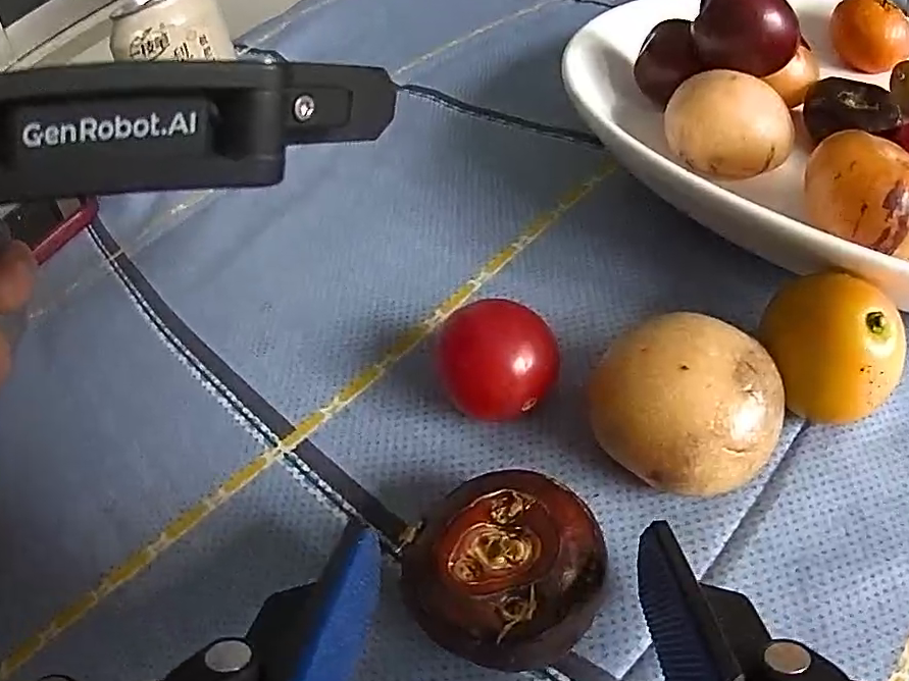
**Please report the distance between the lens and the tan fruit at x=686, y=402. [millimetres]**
It's 125 millimetres away.

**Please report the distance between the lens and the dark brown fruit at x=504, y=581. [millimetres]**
It's 113 millimetres away.

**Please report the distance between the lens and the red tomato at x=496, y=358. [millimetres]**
It's 145 millimetres away.

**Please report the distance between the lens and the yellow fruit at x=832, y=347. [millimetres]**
It's 125 millimetres away.

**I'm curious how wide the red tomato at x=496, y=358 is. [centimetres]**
Somewhere near 2.9 centimetres.

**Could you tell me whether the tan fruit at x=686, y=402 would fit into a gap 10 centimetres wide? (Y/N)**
Y

